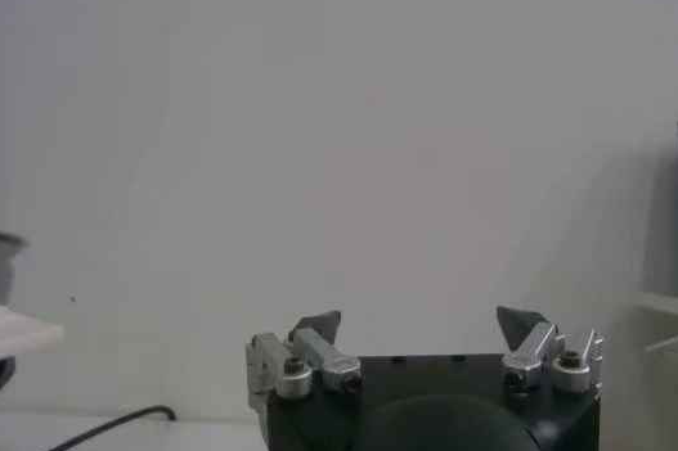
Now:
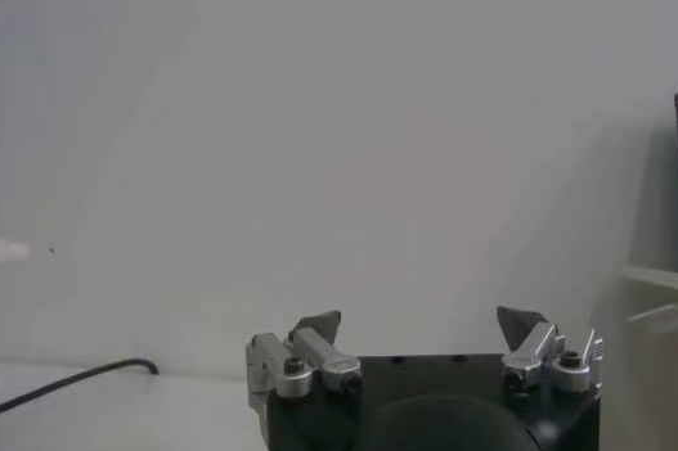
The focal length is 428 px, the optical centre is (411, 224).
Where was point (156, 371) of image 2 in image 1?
[174, 418]
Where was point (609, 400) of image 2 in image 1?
[630, 431]
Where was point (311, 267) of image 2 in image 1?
[326, 307]
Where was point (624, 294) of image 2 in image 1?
[639, 322]
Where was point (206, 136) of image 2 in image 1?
[221, 183]
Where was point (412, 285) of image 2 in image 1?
[426, 321]
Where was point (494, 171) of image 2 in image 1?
[503, 204]
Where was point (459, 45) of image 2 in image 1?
[463, 84]
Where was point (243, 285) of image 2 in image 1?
[259, 328]
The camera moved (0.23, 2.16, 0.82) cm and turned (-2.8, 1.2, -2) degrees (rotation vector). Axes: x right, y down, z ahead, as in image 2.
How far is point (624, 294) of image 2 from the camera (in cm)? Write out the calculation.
In image 1: (639, 322)
Lens distortion: small
Without the rotation = (639, 322) rotated by (2.8, -1.2, 2) degrees = (622, 307)
Disparity in y = 307 - 294 = 13 px
Pixels from centre = 307 - 224 = 83 px
Depth = (focal length × move down - pixels from centre × move ahead) / disparity = (428 × 2.16 - 83 × 0.82) / 13 = (924.48 - 68.06) / 13 = 856.42 / 13 = 65.9 cm
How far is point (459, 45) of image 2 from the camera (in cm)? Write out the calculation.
In image 1: (463, 84)
Lens distortion: small
Without the rotation = (463, 84) rotated by (2.8, -1.2, 2) degrees = (460, 63)
Disparity in y = 63 - 45 = 18 px
Pixels from centre = 63 - 224 = -161 px
Depth = (focal length × move down - pixels from centre × move ahead) / disparity = (428 × 2.16 - (-161) × 0.82) / 18 = (924.48 - (-132.02)) / 18 = 1056.5 / 18 = 58.7 cm
